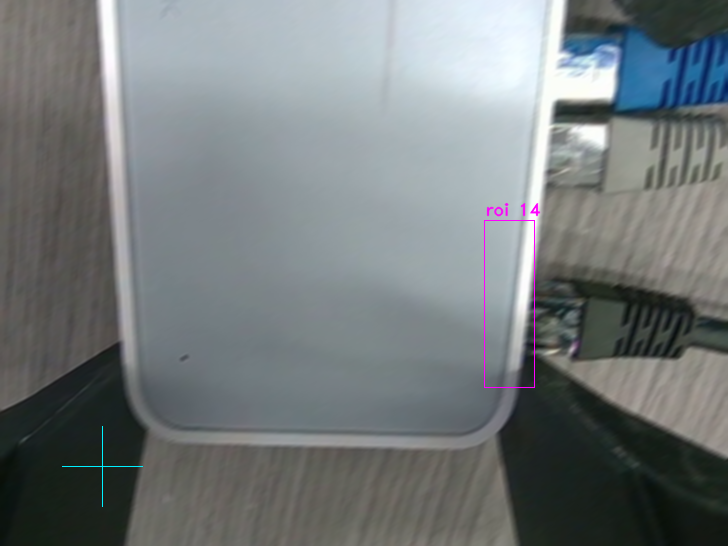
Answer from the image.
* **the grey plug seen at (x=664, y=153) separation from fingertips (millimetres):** 75
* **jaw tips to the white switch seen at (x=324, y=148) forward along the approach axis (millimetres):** 6
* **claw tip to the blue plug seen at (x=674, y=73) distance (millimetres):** 83
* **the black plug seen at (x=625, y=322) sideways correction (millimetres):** 57 to the right
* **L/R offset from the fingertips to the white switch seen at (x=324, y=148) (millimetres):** 2 to the right
